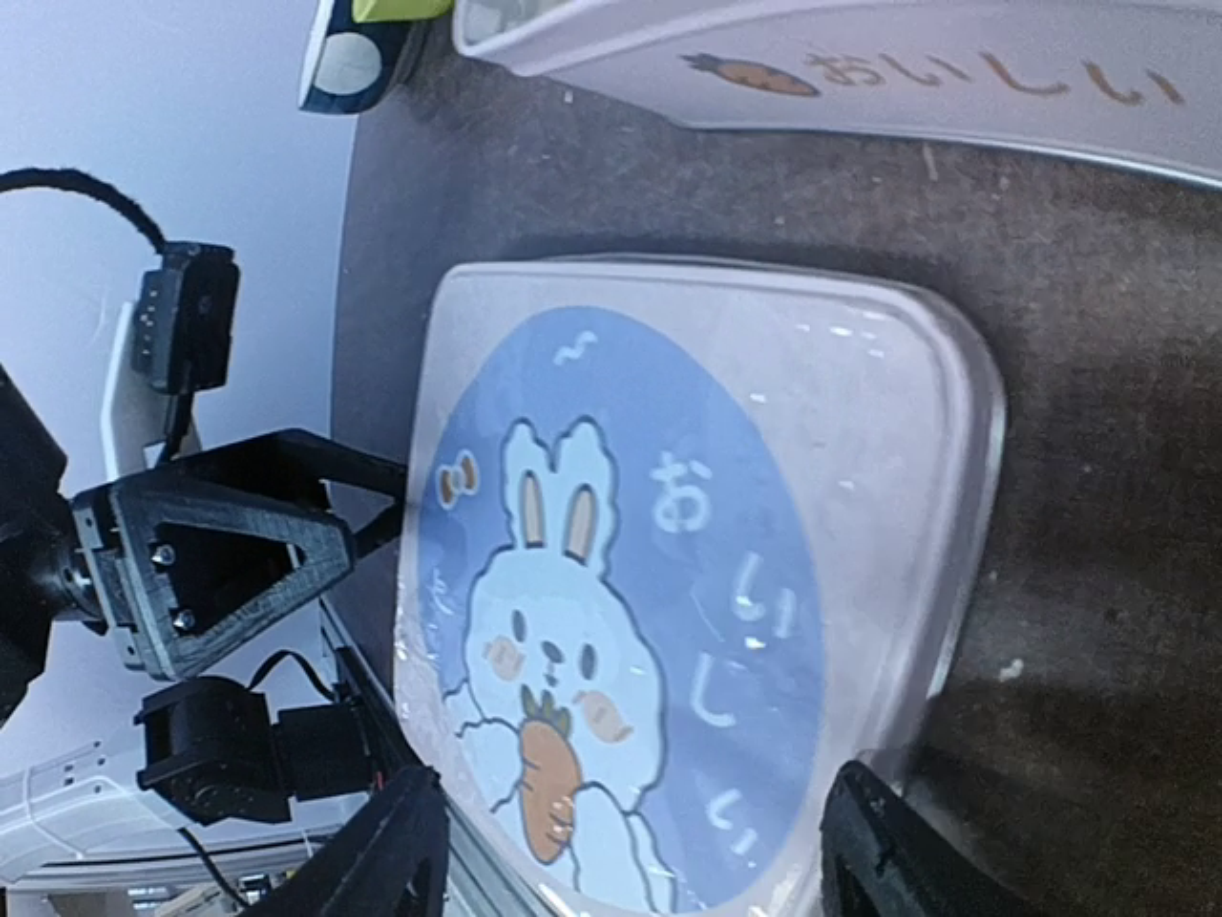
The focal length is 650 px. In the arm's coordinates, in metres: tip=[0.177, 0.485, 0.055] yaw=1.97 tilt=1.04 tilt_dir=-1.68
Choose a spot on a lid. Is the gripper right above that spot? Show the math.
Lid: at (701, 482)
Where the gripper would land: (764, 751)
Gap right in the image ≈ -0.017 m
Gap up in the image ≈ 0.050 m
Image right, in the arm's axes = (cos(yaw), sin(yaw)) = (cos(1.97), sin(1.97)) = (-0.389, 0.921)
Image up, in the arm's axes = (-sin(yaw), cos(yaw)) = (-0.921, -0.389)
Move = gap right × image right + gap up × image up = -0.017 × (-0.389, 0.921) + 0.050 × (-0.921, -0.389) = (-0.039, -0.035) m
Target = tip + move = (0.177, 0.485) + (-0.039, -0.035) = (0.138, 0.450) m
Distance to move = √((-0.039)² + (-0.035)²) = 0.052 m
Lined up (within 0.02 m)? 0.052 ≥ 0.02, so no
